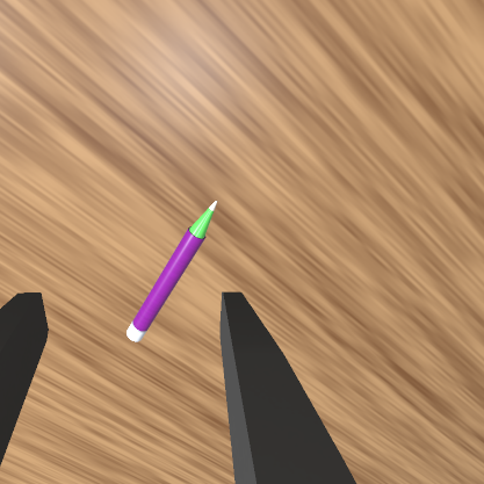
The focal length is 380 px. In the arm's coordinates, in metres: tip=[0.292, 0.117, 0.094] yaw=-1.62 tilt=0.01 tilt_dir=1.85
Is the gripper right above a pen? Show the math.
Pen: at (171, 275)
Going straight down, the gripper lands at: (162, 155)
Gap right in the image ≈ 0.004 m
Gap up in the image ≈ -0.058 m
Image right, in the arm's axes = (cos(yaw), sin(yaw)) = (cos(-1.62), sin(-1.62)) = (-0.049, -0.999)
Image up, in the arm's axes = (-sin(yaw), cos(yaw)) = (0.999, -0.049)
Move = gap right · image right + gap up · image up = 0.004 · (-0.049, -0.999) + (-0.058) · (0.999, -0.049) = (-0.058, -0.001) m
Target = tip + move = (0.292, 0.117) + (-0.058, -0.001) = (0.234, 0.116) m
Distance to move = √((-0.058)² + (-0.001)²) = 0.058 m
Lined up (within 0.02 m)? 0.058 ≥ 0.02, so no
